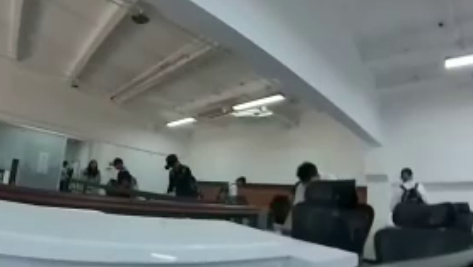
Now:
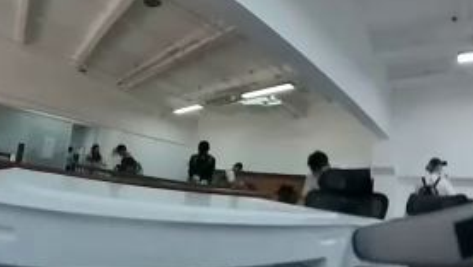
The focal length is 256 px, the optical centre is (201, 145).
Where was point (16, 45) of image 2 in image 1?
[9, 61]
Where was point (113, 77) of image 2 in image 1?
[106, 92]
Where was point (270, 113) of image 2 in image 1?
[262, 124]
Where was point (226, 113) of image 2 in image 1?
[219, 125]
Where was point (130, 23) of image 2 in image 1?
[121, 38]
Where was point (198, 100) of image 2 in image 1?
[191, 112]
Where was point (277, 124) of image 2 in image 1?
[270, 134]
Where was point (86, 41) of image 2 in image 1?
[78, 57]
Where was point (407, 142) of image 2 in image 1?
[398, 149]
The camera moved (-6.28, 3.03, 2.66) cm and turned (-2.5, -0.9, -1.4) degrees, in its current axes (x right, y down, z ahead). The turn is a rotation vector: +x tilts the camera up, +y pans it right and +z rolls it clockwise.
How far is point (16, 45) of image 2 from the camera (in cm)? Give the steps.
Same point in image 1: (9, 61)
Lens distortion: too large to triangulate
Depth ≈ 443.7 cm
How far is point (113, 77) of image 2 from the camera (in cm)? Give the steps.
Same point in image 1: (106, 92)
Lens distortion: small
Without the rotation = (106, 92) rotated by (2.5, 0.9, 1.4) degrees = (111, 78)
Disparity in x = 111 - 113 = -2 px, too small to triangulate
Depth ≈ 547.6 cm
